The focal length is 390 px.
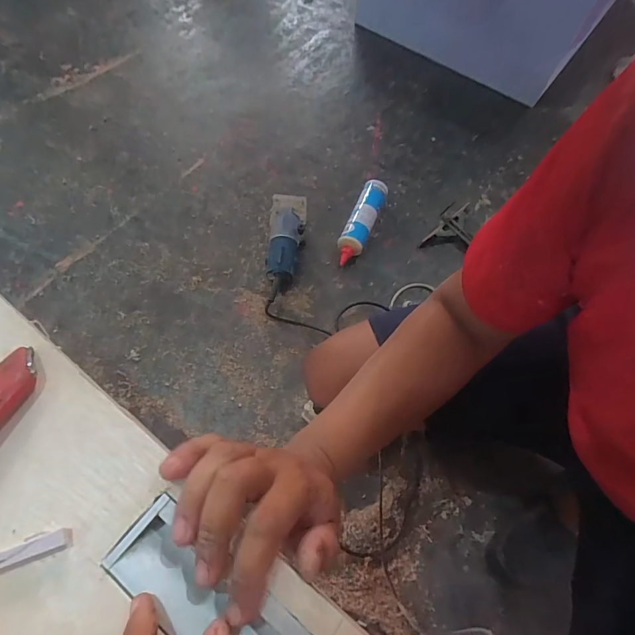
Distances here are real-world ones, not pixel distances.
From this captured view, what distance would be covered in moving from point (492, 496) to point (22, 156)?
4.862 feet

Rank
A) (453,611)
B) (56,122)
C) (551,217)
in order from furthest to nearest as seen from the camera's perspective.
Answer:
1. (56,122)
2. (453,611)
3. (551,217)

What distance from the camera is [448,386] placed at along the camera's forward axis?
0.42m

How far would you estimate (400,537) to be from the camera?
2.403 feet

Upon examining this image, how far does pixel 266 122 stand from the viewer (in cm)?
118.9

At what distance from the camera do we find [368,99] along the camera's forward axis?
1.30 metres

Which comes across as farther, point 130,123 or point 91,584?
point 130,123

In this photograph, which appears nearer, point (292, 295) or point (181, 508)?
point (181, 508)

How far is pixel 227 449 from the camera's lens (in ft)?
0.83

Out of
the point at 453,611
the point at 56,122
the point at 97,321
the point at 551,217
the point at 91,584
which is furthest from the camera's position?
the point at 56,122

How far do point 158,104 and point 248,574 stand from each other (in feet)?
4.59

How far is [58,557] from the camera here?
0.735 feet

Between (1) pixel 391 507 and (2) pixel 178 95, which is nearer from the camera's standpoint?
(1) pixel 391 507

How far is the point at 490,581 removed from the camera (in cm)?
70.9

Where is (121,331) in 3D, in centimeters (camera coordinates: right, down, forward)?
(-44.4, 3.1, 89.1)

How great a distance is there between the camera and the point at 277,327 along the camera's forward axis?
0.91 metres

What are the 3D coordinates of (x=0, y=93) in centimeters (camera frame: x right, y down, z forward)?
(-108.6, -76.8, 134.5)

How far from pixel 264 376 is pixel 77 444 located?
24.02 inches

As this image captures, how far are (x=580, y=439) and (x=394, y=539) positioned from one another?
1.484 feet

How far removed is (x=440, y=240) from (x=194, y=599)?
0.98 meters

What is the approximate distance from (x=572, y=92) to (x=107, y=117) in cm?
151.7

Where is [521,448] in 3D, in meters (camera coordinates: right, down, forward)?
(0.415, 0.266, 0.799)

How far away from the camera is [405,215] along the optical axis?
43.08 inches
